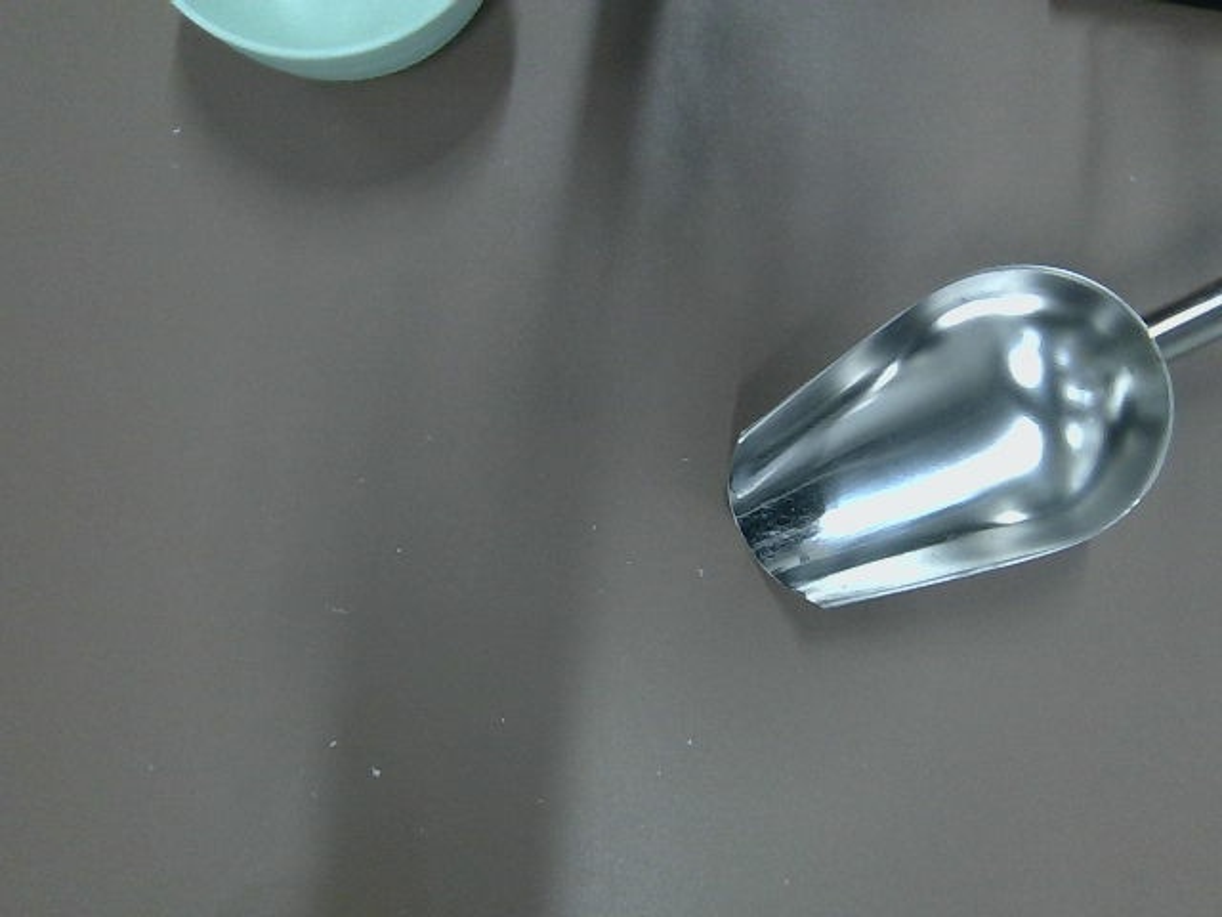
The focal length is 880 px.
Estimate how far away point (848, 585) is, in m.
0.322
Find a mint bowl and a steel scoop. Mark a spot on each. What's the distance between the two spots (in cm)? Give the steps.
Mint bowl: pixel (327, 29), depth ≈ 34.7 cm
Steel scoop: pixel (957, 438), depth ≈ 31.2 cm
Difference in the image plane ≈ 28.4 cm
Depth difference = 34.7 - 31.2 = 3.5 cm
Total distance = sqrt(difference in the image plane^2 + depth difference^2) = sqrt(28.4^2 + 3.5^2) = 28.6 cm
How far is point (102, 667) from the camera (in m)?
0.338
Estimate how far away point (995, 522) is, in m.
0.310
